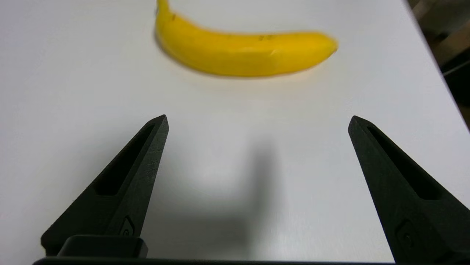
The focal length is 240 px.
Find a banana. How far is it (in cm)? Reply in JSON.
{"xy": [221, 53], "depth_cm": 21.7}
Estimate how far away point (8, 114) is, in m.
0.19
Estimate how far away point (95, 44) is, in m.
0.23
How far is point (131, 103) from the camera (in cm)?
21.4
